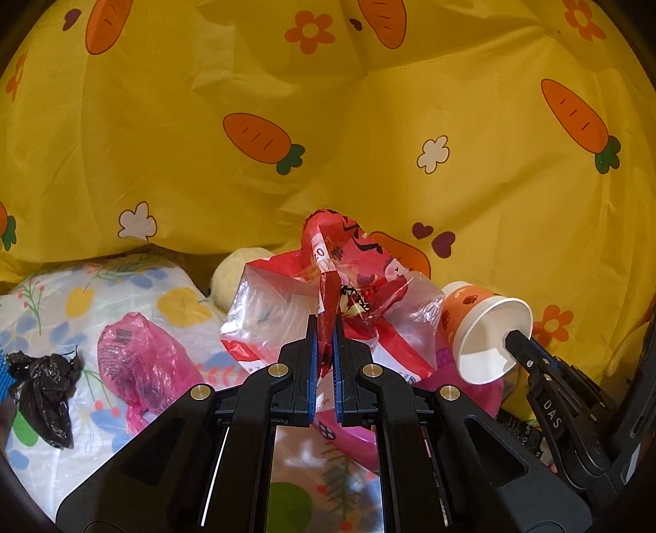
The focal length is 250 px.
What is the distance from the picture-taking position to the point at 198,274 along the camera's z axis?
41.6cm

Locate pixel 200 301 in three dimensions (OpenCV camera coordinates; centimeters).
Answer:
(-17.6, 5.7, 32.1)

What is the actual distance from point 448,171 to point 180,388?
0.441m

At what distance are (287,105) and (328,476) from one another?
1.698ft

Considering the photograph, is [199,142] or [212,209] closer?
[199,142]

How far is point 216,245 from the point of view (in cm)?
41.6

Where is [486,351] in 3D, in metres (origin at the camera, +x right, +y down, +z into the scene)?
(0.134, 0.075, 0.165)

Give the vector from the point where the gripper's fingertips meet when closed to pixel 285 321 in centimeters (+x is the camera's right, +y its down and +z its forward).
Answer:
(-2.2, 0.0, 1.0)

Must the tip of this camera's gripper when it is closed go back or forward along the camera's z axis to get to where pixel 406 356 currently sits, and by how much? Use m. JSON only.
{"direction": "forward", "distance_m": 0.025}

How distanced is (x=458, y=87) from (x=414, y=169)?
172 mm

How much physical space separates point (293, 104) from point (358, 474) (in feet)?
1.730

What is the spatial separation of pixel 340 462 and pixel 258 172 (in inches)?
18.08

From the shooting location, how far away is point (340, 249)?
15.2cm

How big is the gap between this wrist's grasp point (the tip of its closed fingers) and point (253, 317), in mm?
48

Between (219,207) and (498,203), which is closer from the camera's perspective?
(498,203)

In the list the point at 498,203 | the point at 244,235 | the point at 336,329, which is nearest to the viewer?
the point at 336,329

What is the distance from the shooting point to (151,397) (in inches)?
5.95

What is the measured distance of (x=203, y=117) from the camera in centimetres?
32.3

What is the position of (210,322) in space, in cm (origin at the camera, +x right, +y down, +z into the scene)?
(-15.2, 8.0, 30.0)

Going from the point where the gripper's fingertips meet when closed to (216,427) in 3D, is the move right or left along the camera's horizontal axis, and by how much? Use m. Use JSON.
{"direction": "left", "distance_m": 0.033}

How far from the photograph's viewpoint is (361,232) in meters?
0.159

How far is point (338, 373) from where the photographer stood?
0.263 ft

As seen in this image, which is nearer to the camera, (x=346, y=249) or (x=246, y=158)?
(x=346, y=249)

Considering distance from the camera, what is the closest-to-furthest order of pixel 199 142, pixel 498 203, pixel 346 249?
pixel 346 249, pixel 498 203, pixel 199 142

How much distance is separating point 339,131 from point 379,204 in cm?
16.8

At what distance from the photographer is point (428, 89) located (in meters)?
0.326

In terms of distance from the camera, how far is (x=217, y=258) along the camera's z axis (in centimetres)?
43.2
